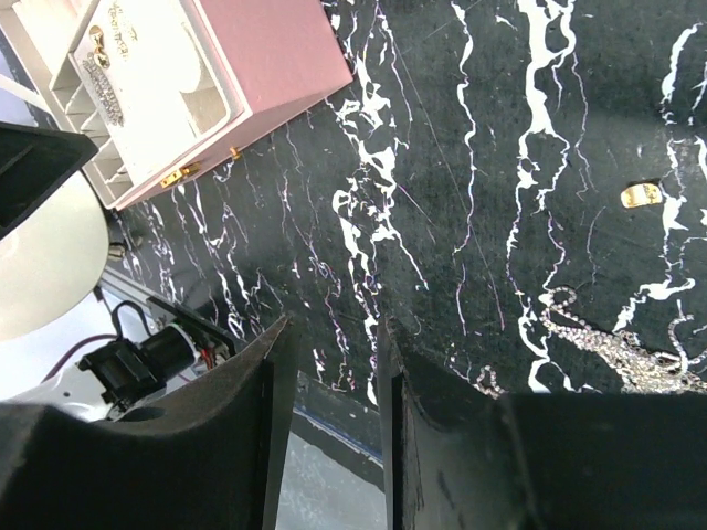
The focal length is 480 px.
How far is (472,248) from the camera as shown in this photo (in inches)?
11.02

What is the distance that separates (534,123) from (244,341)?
42.1 cm

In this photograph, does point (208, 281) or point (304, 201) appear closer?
point (304, 201)

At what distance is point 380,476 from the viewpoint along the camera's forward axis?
48.5 centimetres

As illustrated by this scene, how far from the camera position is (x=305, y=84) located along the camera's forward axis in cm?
25.3

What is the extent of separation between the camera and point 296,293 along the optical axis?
0.429 meters

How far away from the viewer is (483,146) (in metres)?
0.245

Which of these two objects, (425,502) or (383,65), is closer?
(425,502)

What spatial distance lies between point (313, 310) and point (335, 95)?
0.196 meters

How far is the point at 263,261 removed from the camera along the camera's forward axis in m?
0.439

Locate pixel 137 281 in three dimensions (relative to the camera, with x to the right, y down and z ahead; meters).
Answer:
(-0.312, 0.023, 0.694)

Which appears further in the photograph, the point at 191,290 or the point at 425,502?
the point at 191,290

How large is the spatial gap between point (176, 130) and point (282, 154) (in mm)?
87

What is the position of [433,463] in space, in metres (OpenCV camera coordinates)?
(0.009, 0.023, 0.055)

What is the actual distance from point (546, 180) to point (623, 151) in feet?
0.121

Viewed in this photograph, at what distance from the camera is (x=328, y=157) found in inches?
12.71

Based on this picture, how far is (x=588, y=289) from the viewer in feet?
0.799

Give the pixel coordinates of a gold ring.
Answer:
(642, 194)
